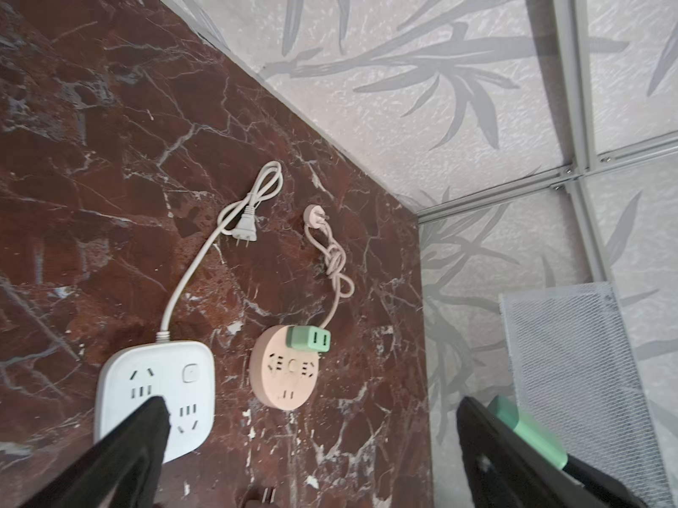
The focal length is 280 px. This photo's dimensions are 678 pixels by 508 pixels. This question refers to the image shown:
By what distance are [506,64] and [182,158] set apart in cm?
52.2

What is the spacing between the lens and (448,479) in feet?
2.312

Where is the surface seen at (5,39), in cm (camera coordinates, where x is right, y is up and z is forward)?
(-29.7, 17.9, 23.0)

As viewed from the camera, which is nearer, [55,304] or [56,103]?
[55,304]

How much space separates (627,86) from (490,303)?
459 mm

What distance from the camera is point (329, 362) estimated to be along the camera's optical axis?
1.566 ft

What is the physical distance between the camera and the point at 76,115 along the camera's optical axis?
26.2 centimetres

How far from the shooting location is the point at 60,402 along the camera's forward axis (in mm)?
221

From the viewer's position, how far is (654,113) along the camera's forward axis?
57.2 cm

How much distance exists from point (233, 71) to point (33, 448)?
1.531ft

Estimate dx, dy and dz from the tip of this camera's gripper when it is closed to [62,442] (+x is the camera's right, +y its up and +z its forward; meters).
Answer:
(-0.219, -0.095, 0.124)

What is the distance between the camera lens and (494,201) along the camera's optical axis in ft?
2.632

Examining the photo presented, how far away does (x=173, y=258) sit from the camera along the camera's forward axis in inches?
12.24

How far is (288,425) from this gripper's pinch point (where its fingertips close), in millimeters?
350

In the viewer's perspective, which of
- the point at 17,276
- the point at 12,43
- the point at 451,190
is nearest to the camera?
the point at 17,276

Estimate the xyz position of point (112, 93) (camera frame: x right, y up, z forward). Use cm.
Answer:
(-24.6, 16.3, 28.9)

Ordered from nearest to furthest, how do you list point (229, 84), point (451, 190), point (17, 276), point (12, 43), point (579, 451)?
point (17, 276) → point (12, 43) → point (229, 84) → point (579, 451) → point (451, 190)

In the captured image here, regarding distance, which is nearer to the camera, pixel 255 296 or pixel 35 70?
pixel 35 70

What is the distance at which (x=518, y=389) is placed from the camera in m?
0.612

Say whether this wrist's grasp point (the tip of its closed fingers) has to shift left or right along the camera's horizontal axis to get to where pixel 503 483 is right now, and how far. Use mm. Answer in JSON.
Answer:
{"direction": "right", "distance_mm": 51}

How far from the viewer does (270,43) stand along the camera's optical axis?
44.6 cm

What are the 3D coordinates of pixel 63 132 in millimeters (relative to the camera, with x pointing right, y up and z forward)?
(-264, 109, 251)

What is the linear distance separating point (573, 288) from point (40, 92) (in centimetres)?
84.0

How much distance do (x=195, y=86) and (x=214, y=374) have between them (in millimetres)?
346

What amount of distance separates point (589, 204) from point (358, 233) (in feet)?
1.655

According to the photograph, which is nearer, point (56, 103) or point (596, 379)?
point (56, 103)

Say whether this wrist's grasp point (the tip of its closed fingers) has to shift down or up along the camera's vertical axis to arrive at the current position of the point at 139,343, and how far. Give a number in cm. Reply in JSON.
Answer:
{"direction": "down", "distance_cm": 3.4}
